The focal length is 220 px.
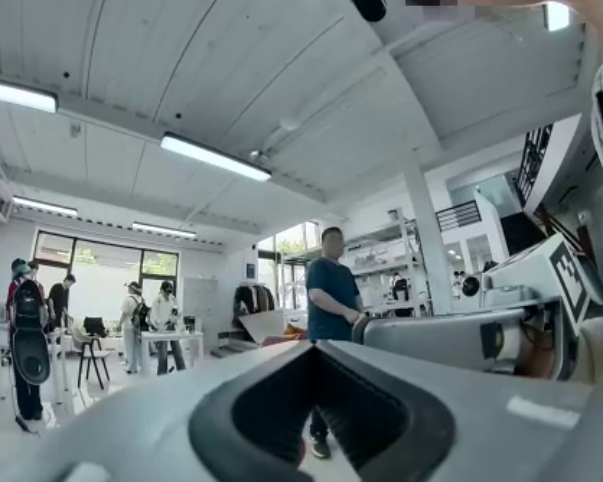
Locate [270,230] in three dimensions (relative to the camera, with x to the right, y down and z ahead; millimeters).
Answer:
(-674, -233, 4674)

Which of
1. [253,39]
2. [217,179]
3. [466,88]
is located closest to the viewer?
[253,39]

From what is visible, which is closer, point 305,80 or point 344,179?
point 305,80

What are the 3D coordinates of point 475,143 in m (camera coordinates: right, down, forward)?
(2.059, -1.149, 2.004)

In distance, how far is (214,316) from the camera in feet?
16.84

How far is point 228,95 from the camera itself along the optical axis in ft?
5.47

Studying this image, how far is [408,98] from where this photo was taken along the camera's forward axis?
1.57 m

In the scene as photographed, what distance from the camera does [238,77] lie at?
4.924ft

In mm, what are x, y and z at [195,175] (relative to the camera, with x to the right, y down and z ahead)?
(-1483, -905, 2792)

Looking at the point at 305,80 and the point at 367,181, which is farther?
the point at 367,181

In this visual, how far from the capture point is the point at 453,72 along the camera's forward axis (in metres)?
1.40

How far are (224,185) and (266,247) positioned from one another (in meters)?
4.03

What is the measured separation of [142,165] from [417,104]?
325.0 cm

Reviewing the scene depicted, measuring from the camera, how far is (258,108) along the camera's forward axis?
1853mm

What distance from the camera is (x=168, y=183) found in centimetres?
290.0

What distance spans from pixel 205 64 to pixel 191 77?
18.3 centimetres

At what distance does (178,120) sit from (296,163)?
4.924ft

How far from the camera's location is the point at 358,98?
1.78 metres

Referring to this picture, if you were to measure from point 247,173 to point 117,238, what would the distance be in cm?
439.9

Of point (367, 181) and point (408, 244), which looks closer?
point (408, 244)

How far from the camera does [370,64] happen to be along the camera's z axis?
55.76 inches

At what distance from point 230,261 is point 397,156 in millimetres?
5187

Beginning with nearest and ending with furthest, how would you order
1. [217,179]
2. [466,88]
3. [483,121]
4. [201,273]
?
1. [466,88]
2. [483,121]
3. [217,179]
4. [201,273]
